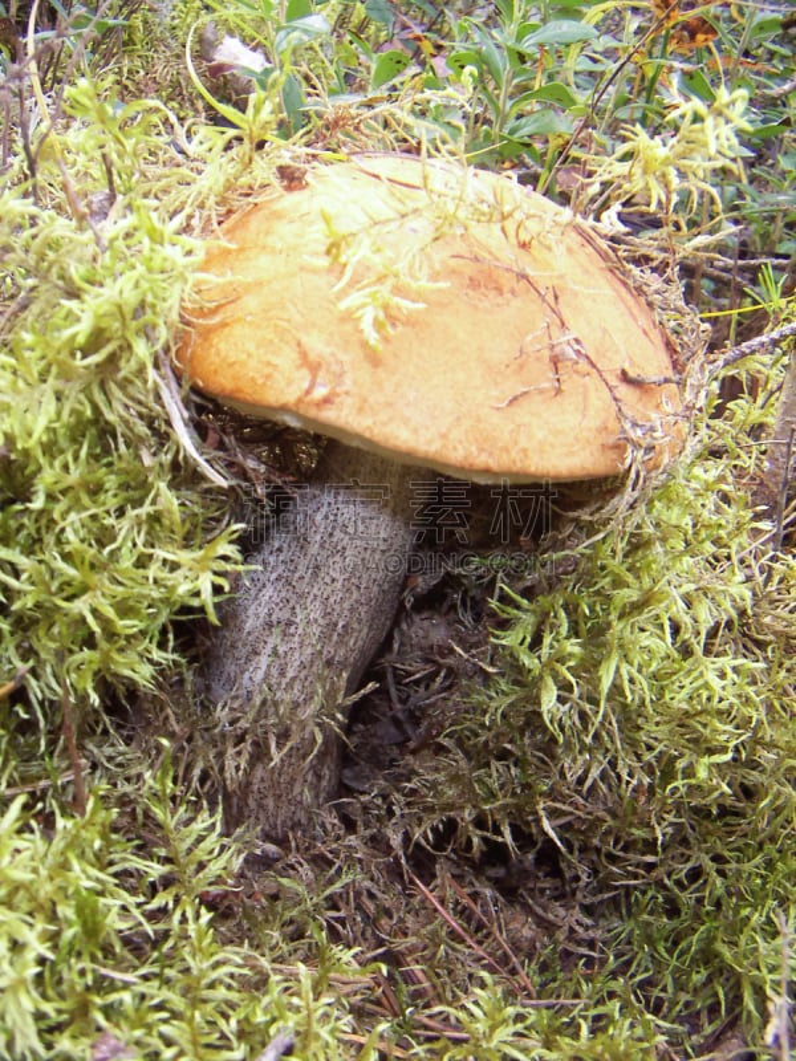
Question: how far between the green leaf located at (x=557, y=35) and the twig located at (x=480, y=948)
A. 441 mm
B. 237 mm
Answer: B

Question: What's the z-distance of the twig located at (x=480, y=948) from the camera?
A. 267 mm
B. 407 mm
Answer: A

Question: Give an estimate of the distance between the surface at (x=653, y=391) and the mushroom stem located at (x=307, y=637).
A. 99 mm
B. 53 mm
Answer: A

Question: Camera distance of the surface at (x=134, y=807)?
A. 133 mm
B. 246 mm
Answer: B

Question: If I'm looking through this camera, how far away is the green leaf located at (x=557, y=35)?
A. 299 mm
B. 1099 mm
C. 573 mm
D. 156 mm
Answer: A

